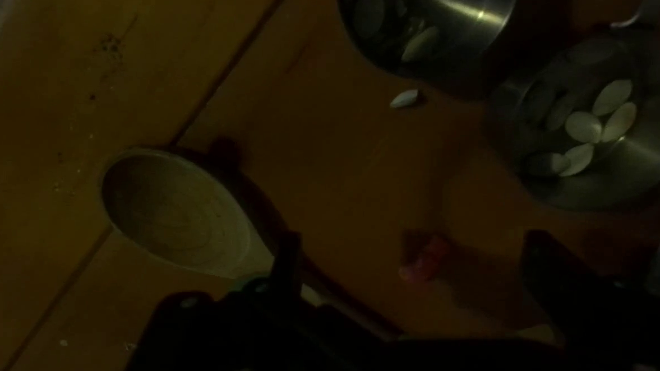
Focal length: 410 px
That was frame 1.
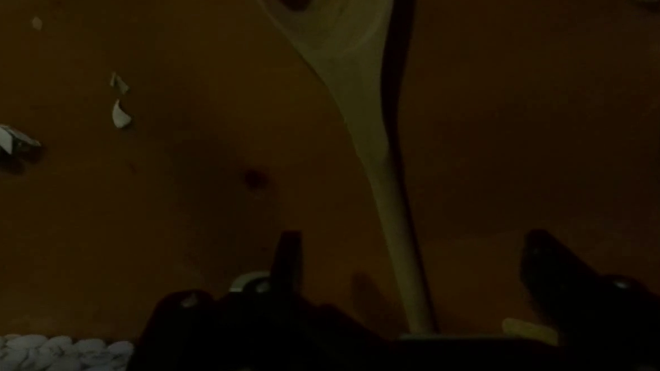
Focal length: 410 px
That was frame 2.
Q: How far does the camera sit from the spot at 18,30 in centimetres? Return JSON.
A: {"result_cm": 17}
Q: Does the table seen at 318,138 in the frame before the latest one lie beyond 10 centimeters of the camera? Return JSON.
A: {"result": true}
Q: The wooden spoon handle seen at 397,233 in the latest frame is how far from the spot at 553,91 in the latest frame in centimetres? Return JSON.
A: {"result_cm": 9}
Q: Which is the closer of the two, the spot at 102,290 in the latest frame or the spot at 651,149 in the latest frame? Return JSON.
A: {"result": "spot at 651,149 in the latest frame"}
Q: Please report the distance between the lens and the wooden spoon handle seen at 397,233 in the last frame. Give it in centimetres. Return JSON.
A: {"result_cm": 19}
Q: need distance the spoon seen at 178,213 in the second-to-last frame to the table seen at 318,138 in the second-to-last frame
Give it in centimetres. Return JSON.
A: {"result_cm": 8}
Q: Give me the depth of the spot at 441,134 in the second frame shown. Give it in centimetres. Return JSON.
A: {"result_cm": 17}
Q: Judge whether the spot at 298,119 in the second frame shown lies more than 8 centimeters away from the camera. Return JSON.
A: {"result": true}
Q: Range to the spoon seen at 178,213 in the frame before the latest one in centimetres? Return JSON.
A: {"result_cm": 20}
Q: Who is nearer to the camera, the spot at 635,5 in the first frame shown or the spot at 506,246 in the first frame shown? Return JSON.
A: {"result": "spot at 635,5 in the first frame shown"}
